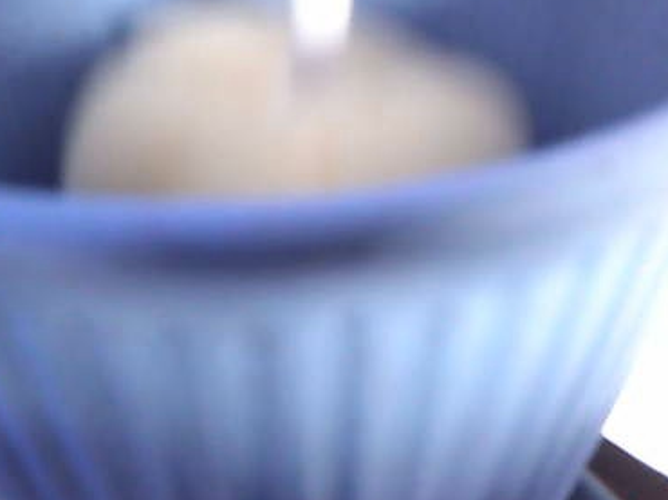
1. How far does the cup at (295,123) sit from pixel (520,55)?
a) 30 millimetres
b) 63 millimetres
a
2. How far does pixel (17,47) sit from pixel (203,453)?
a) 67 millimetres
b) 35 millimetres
a
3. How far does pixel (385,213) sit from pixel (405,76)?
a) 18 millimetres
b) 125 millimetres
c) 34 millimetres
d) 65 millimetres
d
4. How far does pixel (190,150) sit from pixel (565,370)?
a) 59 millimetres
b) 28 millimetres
a
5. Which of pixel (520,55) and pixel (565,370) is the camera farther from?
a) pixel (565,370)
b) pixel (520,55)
b
